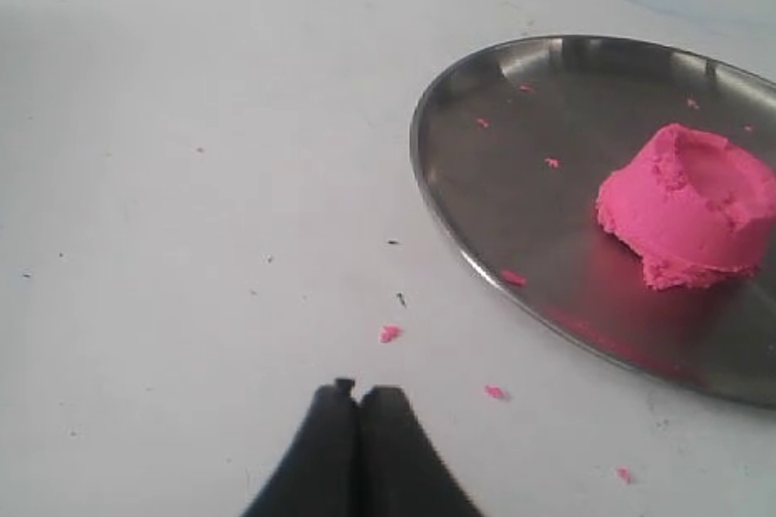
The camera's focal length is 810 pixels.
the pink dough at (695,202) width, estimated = 0.07 m
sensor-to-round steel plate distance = 0.43 m
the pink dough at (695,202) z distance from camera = 0.33 m
